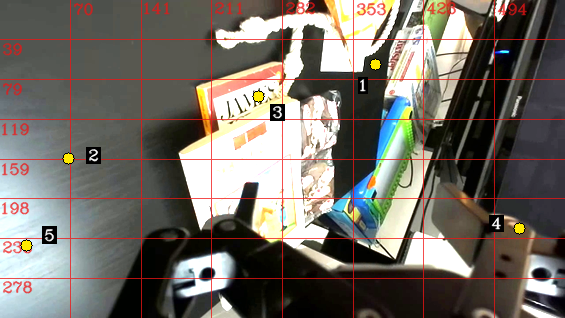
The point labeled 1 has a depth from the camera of five hundred seventy-four millimetres.
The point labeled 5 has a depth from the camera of two hundred thirteen millimetres.
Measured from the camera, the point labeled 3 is three hundred thirty-seven millimetres away.
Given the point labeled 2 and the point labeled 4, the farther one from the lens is the point labeled 2.
